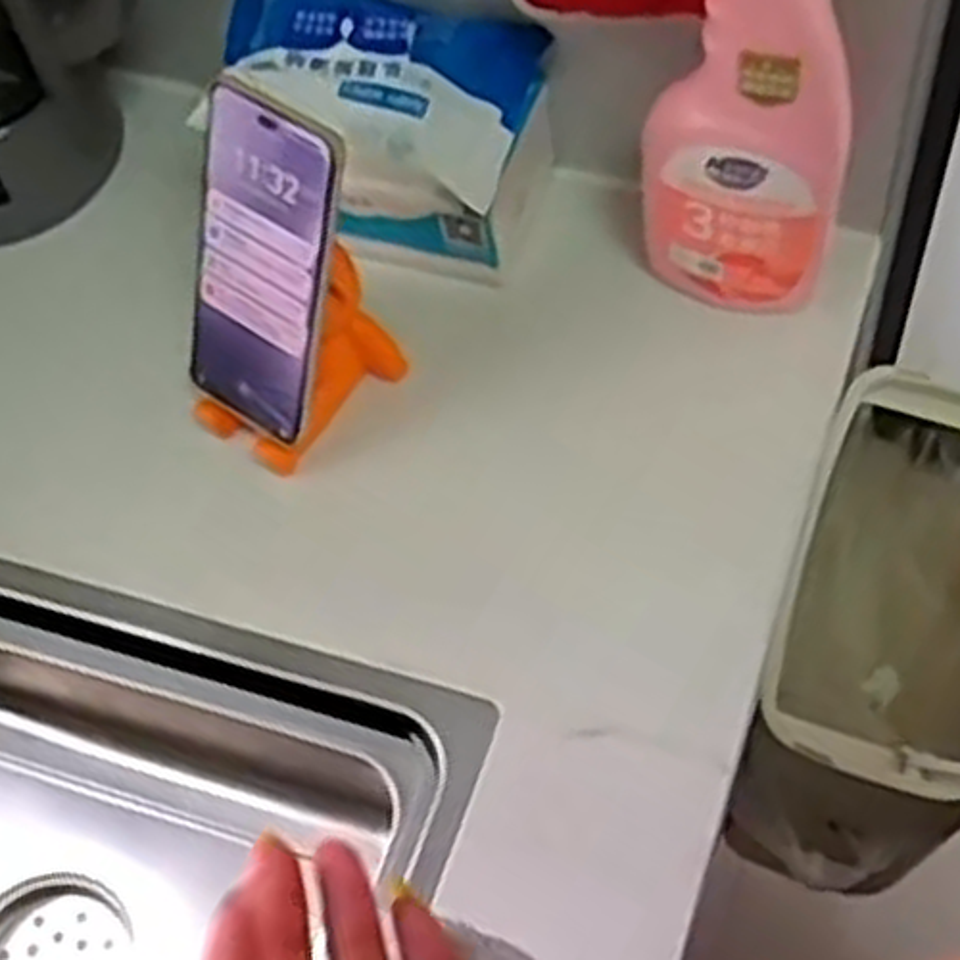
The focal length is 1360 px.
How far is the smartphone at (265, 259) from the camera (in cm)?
62.9
